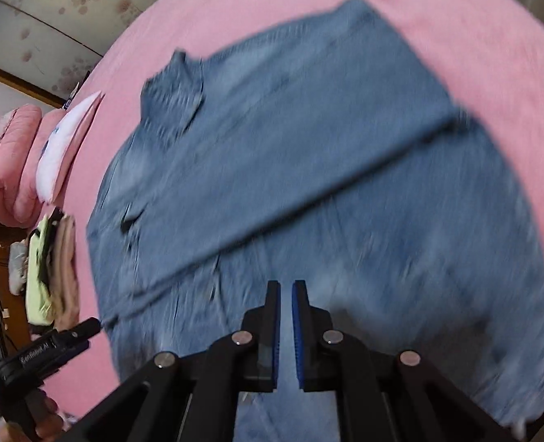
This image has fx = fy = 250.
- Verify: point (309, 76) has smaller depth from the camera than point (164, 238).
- Yep
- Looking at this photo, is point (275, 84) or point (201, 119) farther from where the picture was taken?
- Point (201, 119), it's more distant.
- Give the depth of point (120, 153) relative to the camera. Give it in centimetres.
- It's about 38.0 centimetres away.
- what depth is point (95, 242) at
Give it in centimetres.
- Roughly 36.9 centimetres.
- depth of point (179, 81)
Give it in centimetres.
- Roughly 33.0 centimetres.
